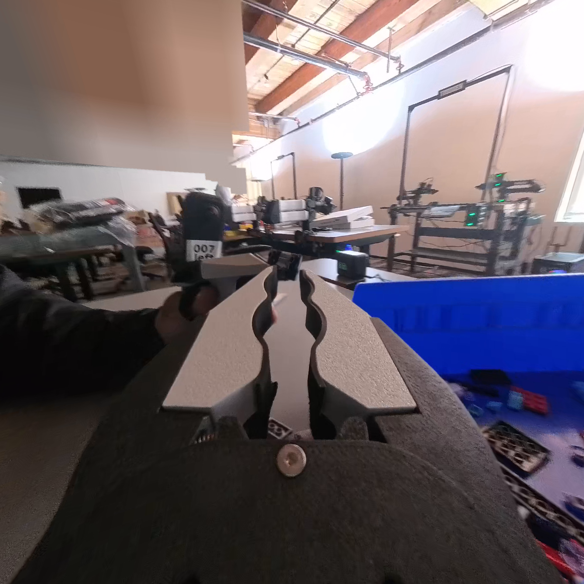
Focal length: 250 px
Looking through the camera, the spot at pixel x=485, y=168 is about 9.4 ft away.
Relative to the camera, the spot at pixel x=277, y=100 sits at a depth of 15.9 ft.
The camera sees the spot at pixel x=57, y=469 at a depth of 0.6 ft.
